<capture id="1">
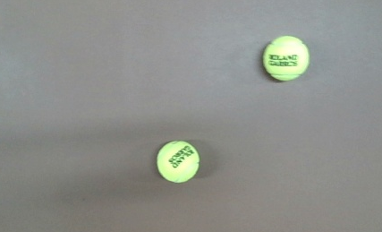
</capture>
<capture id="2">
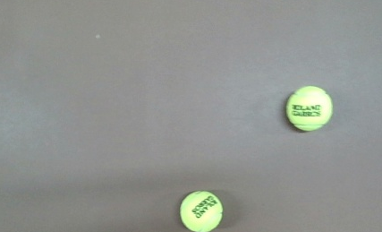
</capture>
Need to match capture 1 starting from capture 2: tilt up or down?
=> down
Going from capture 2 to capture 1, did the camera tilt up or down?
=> down
